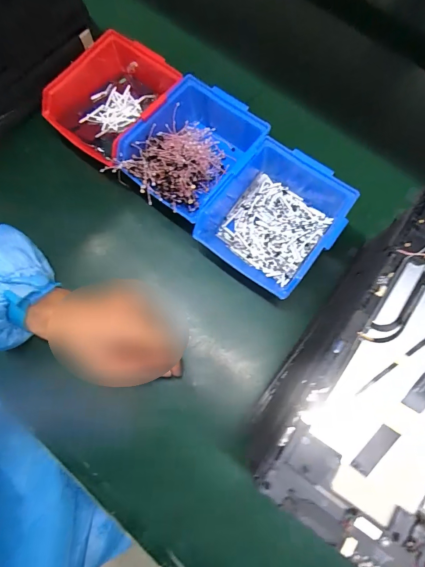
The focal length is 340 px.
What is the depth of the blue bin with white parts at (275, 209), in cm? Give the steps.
Opposite edges: (315, 161), (234, 269)
Actual size ≈ 15.0 cm
Apparent size = √((315 − 234)² + (269 − 161)²) = 135 px
Depth = focal length × actual size ÷ apparent size = 340 × 15.0 ÷ 135 = 37.8 cm
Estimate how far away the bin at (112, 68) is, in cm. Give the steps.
Opposite edges: (146, 46), (68, 141)
Actual size ≈ 15.2 cm
Apparent size = √((146 − 68)² + (141 − 46)²) = 123 px
Depth = focal length × actual size ÷ apparent size = 340 × 15.2 ÷ 123 = 42.0 cm
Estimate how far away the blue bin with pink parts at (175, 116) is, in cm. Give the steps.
Opposite edges: (231, 96), (150, 195)
Actual size ≈ 15.0 cm
Apparent size = √((231 − 150)² + (195 − 96)²) = 128 px
Depth = focal length × actual size ÷ apparent size = 340 × 15.0 ÷ 128 = 39.8 cm
